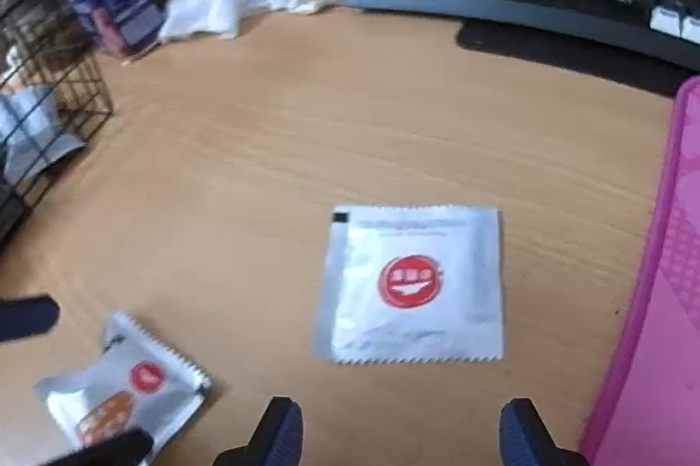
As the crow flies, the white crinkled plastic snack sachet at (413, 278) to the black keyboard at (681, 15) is 215 millimeters.
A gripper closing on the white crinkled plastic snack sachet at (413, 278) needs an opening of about 61 millimeters.
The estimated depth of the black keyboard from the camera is 196 millimeters.
